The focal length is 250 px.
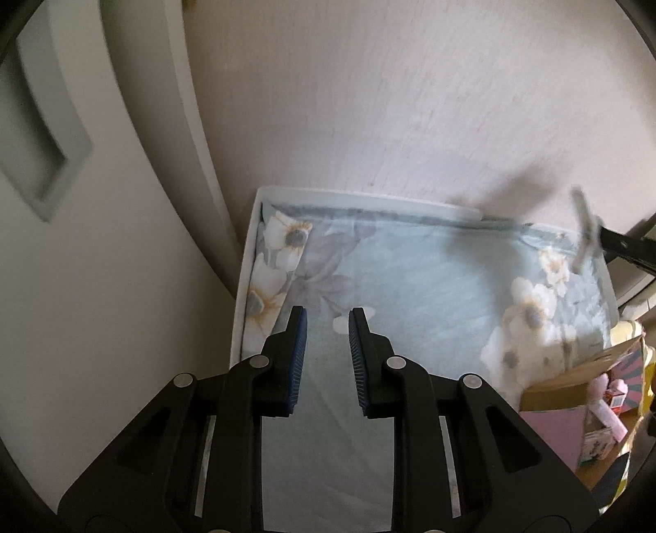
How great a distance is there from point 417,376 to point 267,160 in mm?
198

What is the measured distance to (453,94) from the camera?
0.467ft

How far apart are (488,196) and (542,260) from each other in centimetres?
17.1

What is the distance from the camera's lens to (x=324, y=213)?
0.251m

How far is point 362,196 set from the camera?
241 millimetres

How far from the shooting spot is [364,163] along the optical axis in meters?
0.207

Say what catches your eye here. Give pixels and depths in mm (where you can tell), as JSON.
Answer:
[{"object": "clip", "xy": [584, 229]}, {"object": "textured wall", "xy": [410, 102], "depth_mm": 154}, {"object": "cardboard box", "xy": [574, 381]}]

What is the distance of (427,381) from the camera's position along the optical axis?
6.9 cm

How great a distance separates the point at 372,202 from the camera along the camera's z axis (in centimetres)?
24.7

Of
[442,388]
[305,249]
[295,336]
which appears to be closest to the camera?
[442,388]

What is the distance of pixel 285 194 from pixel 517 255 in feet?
1.048

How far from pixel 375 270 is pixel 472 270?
12.4cm

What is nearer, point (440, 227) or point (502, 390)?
point (502, 390)

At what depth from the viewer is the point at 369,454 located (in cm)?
16.7

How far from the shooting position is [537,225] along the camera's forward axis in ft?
0.901

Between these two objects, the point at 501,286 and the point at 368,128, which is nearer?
the point at 368,128

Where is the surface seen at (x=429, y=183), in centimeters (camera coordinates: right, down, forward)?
(10.4, -8.3, 22.7)

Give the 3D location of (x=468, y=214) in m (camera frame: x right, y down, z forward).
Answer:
(0.172, -0.063, 0.265)
